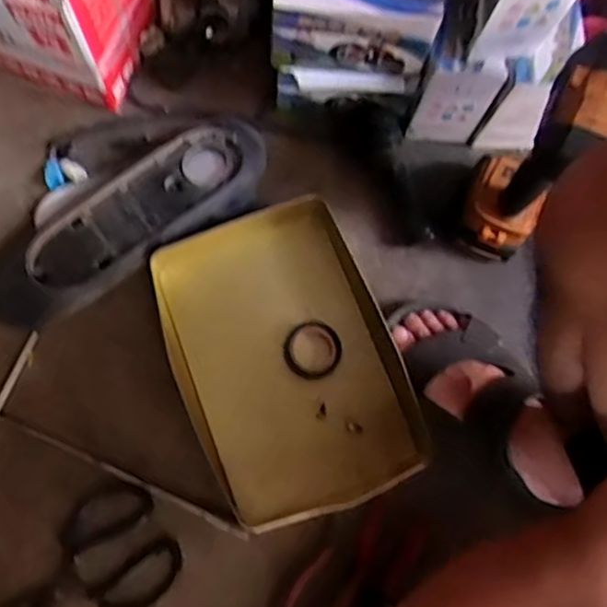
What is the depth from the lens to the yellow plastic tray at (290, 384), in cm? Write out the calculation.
Edge pixels: (228, 223), (344, 510)
True size across the view ~ 32.7 cm
Size in the image = sqrt((344 - 228)**2 + (510 - 223)**2) = 310 px
Focal length ~ 620 px
Depth = focal length * true size / size in the image = 620 * 32.7 / 310 = 65.4 cm
